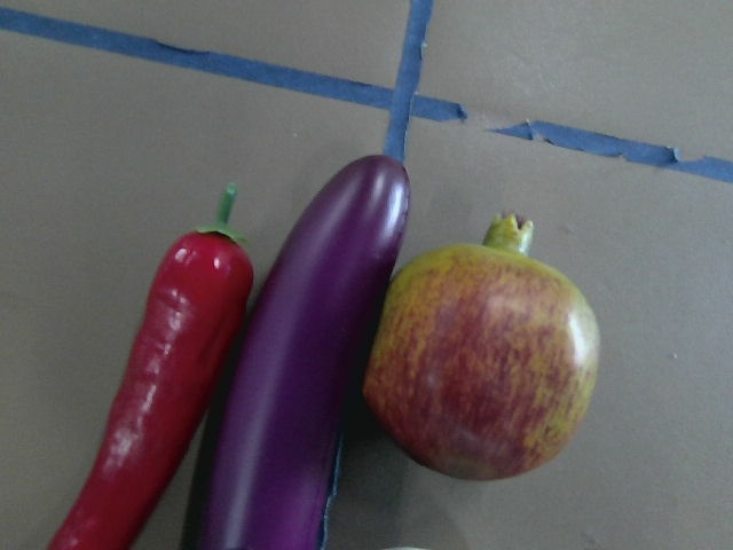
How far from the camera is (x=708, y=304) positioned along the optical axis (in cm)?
23.0

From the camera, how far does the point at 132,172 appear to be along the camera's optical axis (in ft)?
0.723

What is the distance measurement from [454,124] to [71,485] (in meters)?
0.212

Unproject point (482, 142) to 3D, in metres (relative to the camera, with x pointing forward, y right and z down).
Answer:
(0.233, 0.051, -0.057)

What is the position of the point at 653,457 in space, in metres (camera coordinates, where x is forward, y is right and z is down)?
(0.218, 0.118, 0.076)

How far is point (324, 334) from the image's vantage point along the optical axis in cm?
17.6

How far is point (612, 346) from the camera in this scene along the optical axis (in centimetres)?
22.4

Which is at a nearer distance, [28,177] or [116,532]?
[116,532]

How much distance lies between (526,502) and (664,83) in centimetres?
19.7

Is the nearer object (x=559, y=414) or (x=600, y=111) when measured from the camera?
(x=559, y=414)

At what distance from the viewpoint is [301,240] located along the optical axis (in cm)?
18.4

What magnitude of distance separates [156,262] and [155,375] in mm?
53

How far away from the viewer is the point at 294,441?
0.173 metres

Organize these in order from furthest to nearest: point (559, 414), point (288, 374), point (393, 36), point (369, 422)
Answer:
point (393, 36) > point (369, 422) > point (288, 374) > point (559, 414)

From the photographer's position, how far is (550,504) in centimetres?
21.3

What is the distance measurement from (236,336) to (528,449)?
0.107 metres

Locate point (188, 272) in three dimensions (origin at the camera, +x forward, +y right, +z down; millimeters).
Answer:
(182, -62, 0)

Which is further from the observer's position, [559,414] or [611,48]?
[611,48]

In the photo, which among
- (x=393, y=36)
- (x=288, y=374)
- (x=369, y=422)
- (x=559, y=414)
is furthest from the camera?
(x=393, y=36)

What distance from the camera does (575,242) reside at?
0.752 ft

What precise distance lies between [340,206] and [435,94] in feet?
0.284

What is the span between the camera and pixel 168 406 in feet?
0.597

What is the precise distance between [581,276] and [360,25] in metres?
0.148
